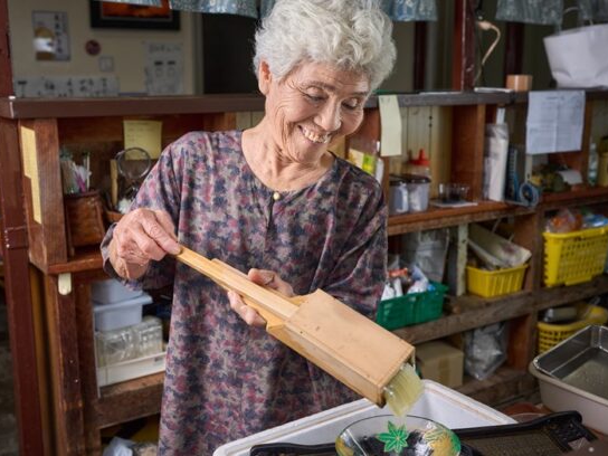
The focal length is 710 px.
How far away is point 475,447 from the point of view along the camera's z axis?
120 cm

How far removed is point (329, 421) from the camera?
51.9 inches

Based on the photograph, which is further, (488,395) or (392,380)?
(488,395)

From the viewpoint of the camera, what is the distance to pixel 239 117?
8.59 feet

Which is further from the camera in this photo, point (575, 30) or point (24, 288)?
point (575, 30)

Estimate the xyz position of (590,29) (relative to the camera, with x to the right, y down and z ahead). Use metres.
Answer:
(1.31, -0.91, 3.18)

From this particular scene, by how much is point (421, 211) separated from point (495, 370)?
970 millimetres

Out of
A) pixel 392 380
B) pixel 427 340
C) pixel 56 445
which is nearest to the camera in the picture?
pixel 392 380

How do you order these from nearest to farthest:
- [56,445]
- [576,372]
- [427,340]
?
[576,372] < [56,445] < [427,340]

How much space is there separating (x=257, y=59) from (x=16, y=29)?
13.1ft

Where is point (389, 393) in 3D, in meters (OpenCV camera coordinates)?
(0.13, 0.26, 1.08)

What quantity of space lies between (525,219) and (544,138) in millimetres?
384

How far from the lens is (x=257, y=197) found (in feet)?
5.00

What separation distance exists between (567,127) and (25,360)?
2.50m

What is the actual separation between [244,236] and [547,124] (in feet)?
6.90

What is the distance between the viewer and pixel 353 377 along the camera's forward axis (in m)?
1.09

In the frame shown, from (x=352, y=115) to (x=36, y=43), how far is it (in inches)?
164

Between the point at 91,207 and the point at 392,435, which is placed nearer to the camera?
the point at 392,435

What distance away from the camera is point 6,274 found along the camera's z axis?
229cm

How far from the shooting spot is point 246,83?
20.7 feet

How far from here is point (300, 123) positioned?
1462 mm

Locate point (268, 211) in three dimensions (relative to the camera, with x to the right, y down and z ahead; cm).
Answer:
(-8, -3, 152)

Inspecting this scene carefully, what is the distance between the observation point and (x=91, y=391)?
234 centimetres
